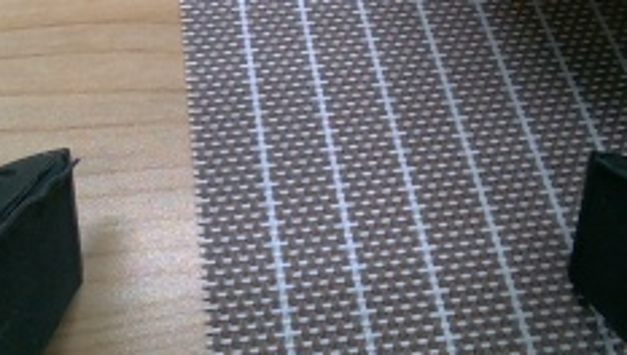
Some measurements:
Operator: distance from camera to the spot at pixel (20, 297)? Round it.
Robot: 7 centimeters from the camera.
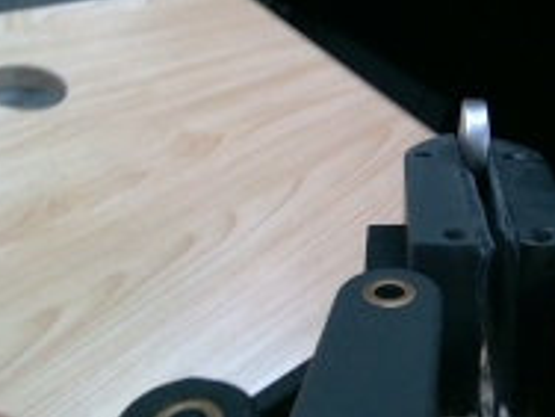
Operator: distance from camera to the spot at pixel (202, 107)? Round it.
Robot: 49 centimeters from the camera.
